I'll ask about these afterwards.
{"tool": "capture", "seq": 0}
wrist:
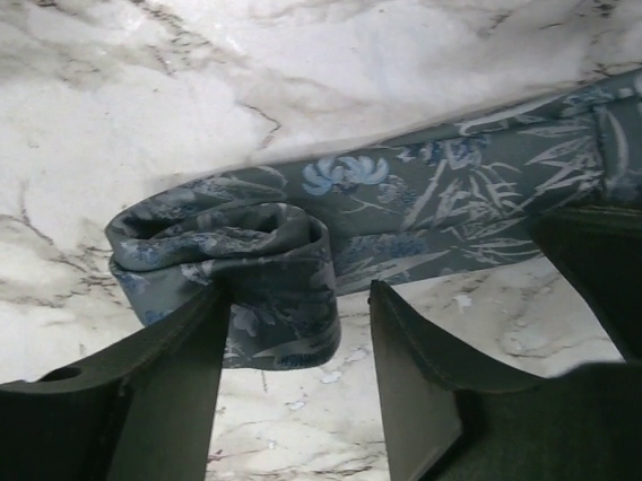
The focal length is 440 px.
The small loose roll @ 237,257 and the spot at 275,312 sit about 2 centimetres from each other.
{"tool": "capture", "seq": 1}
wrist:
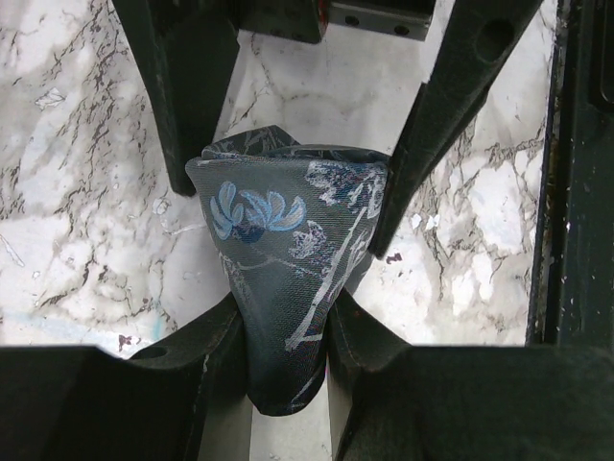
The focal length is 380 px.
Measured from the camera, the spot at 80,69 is 18 centimetres away.
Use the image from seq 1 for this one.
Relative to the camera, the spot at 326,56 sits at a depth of 21 centimetres.
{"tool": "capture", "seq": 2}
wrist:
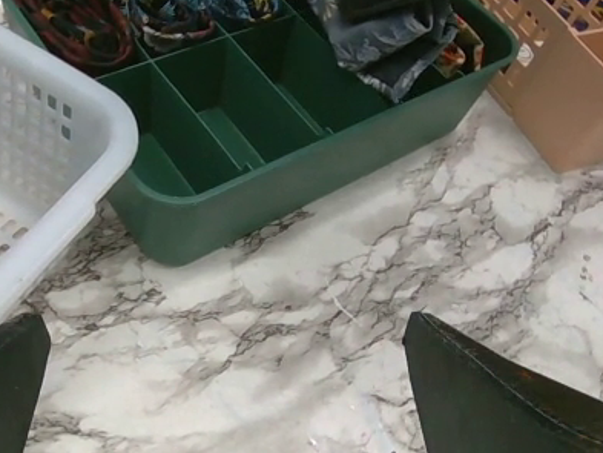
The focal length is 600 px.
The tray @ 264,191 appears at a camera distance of 35 centimetres.
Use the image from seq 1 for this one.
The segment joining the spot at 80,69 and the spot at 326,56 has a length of 13 centimetres.
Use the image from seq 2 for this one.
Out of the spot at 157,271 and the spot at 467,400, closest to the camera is the spot at 467,400.
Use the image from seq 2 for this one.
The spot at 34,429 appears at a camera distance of 30 centimetres.
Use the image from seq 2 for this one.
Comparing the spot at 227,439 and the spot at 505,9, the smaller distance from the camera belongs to the spot at 227,439.
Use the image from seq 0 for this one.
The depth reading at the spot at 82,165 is 17 centimetres.
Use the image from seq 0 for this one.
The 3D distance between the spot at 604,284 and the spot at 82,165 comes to 18 centimetres.
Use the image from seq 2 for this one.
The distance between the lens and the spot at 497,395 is 10 centimetres.
